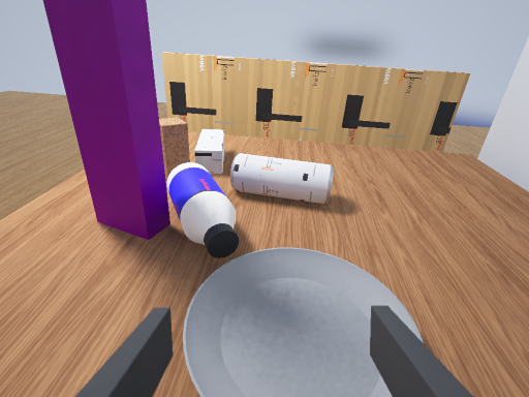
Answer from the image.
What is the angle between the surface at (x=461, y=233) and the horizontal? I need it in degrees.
0 degrees

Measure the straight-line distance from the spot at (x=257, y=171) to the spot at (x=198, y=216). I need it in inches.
5.2 in

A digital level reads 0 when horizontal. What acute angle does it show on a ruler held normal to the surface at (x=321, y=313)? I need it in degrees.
90 degrees

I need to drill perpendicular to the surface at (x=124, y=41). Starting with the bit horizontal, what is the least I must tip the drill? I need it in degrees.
0 degrees

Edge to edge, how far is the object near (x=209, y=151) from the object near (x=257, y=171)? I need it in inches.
1.5 in

